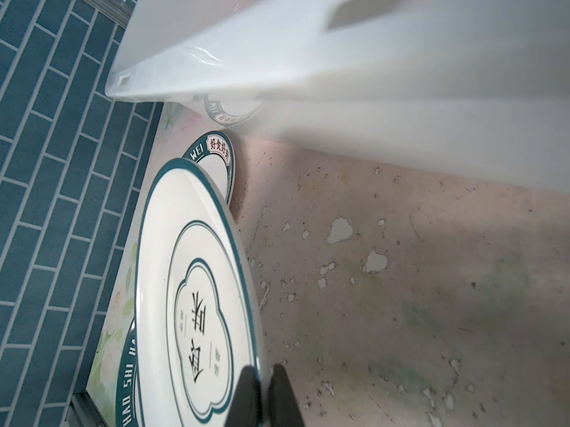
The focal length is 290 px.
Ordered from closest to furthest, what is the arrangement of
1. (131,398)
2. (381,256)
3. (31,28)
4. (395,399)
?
1. (395,399)
2. (381,256)
3. (131,398)
4. (31,28)

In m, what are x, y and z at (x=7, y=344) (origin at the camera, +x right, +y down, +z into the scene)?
(-0.465, 0.206, 0.442)

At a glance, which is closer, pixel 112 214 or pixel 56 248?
pixel 56 248

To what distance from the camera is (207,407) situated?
0.146 metres

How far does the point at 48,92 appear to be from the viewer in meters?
0.513

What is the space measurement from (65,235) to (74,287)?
3.77 inches

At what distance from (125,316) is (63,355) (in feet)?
0.623

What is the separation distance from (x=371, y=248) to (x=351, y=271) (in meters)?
0.020

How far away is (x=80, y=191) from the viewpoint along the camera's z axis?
539mm

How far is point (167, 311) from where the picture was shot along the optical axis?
190 mm

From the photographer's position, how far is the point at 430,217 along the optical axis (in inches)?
6.98

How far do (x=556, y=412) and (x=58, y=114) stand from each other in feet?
2.362

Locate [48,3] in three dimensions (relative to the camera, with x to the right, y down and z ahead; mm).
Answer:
(-460, -382, 525)

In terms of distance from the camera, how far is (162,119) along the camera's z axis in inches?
23.57

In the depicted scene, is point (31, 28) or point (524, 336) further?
point (31, 28)

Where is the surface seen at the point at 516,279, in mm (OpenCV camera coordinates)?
(106, 29, 144)

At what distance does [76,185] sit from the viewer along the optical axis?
534mm

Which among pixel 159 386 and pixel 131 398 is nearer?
pixel 159 386

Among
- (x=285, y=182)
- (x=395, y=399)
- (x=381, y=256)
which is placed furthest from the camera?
(x=285, y=182)

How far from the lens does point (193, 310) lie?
0.535 feet

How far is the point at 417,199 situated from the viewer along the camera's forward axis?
18.5 cm

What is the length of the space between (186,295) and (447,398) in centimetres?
14.5

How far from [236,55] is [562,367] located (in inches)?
6.47
